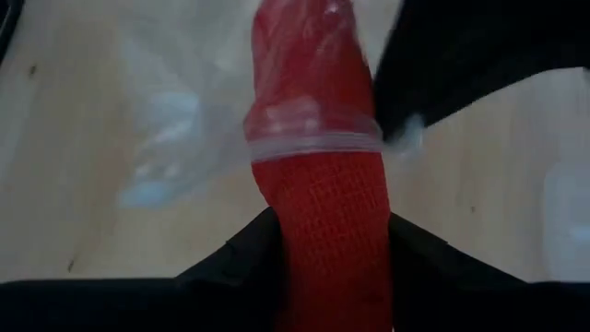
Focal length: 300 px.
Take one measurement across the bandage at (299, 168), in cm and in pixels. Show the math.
Actual span ~ 4.3 cm
Edges: (253, 174), (382, 159)
Apparent span = sqrt((382 - 253)**2 + (174 - 159)**2) = 130 px
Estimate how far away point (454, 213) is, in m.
0.24
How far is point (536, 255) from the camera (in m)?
0.24
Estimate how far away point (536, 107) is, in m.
0.26
